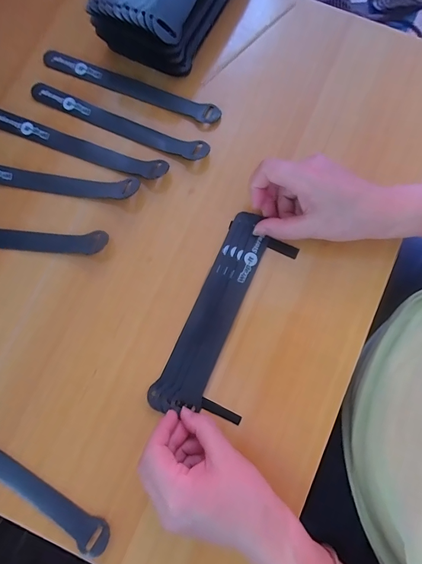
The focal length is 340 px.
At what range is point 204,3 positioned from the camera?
363mm

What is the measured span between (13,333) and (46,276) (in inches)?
2.44

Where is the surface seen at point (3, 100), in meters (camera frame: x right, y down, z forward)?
(-0.231, -0.203, 0.381)

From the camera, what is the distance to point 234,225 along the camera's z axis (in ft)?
1.10

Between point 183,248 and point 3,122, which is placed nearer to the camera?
point 183,248

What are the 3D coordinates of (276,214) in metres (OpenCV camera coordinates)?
(0.062, -0.064, 0.325)

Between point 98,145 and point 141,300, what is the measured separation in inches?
6.94

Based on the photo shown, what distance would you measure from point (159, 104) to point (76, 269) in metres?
0.20

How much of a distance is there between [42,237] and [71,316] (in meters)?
0.09

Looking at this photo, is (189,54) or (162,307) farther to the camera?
(189,54)

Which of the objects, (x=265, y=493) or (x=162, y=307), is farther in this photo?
(x=162, y=307)

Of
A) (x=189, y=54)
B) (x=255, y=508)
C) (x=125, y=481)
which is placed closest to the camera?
(x=255, y=508)

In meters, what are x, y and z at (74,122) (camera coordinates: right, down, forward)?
(-0.148, -0.172, 0.369)

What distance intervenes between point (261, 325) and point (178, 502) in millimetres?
160

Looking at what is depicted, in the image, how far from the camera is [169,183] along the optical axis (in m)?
0.35

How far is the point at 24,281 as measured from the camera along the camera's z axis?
339mm

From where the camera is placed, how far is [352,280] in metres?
0.32

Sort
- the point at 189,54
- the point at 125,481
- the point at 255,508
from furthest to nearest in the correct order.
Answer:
the point at 189,54 → the point at 125,481 → the point at 255,508

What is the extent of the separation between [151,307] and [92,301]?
5.7 cm

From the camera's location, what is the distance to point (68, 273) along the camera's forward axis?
335 millimetres

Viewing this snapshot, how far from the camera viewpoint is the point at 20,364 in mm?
322

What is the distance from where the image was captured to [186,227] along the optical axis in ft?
1.11

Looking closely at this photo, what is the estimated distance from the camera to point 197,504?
0.770ft
